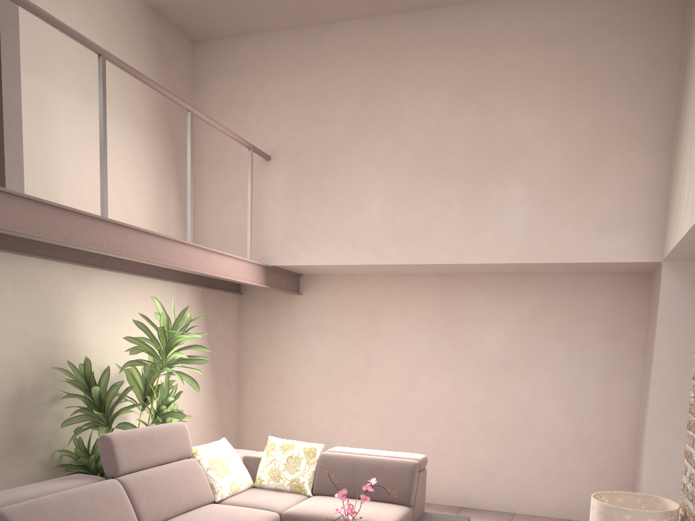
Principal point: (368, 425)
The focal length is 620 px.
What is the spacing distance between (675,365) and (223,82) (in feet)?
15.2

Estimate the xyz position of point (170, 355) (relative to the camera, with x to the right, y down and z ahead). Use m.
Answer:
(-1.43, -0.50, 4.45)

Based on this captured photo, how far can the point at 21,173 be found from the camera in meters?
4.11

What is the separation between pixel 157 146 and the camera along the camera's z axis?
5.33 m

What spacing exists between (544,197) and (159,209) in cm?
328

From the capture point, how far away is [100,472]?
4.47 meters

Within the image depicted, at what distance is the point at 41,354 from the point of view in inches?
166

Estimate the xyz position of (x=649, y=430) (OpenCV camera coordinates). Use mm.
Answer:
(2151, 43, 4712)

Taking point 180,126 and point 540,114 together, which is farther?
point 180,126

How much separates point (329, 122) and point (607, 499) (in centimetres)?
406

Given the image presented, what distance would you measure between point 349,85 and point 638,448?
3968 millimetres

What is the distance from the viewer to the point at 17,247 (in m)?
3.97

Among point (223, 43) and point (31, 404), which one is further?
point (223, 43)

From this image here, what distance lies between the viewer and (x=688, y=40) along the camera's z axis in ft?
13.5

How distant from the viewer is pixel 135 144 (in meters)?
5.07

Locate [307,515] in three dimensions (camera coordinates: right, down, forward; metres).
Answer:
(-0.41, 0.61, 4.17)

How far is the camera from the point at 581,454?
18.4ft

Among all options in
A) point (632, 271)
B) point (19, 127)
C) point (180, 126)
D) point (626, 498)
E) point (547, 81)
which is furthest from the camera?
point (180, 126)

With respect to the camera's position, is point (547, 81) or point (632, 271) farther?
point (632, 271)

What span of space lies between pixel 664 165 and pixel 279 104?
3264 mm

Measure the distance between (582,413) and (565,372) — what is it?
0.40 m

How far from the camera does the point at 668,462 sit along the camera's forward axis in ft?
15.4

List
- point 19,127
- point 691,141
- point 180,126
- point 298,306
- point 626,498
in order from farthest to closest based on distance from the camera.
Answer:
point 298,306 > point 180,126 > point 19,127 > point 691,141 > point 626,498
